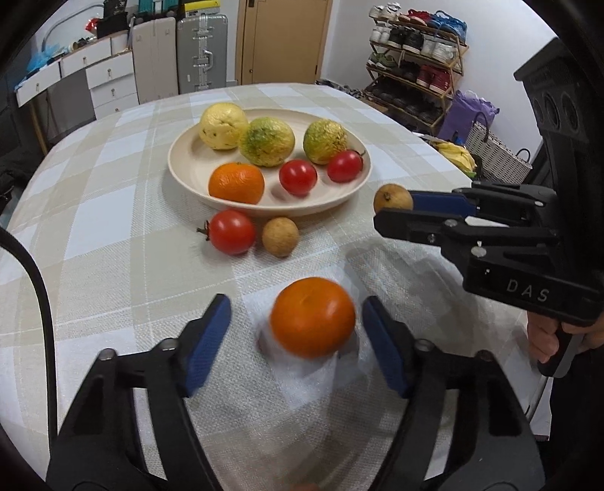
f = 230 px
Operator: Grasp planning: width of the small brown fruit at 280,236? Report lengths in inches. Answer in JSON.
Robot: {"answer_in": 1.0}
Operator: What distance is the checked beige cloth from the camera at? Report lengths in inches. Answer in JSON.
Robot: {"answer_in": 6.0}
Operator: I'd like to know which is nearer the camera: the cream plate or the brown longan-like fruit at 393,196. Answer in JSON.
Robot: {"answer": "brown longan-like fruit"}
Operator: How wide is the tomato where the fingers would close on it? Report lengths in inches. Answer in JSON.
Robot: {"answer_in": 1.2}
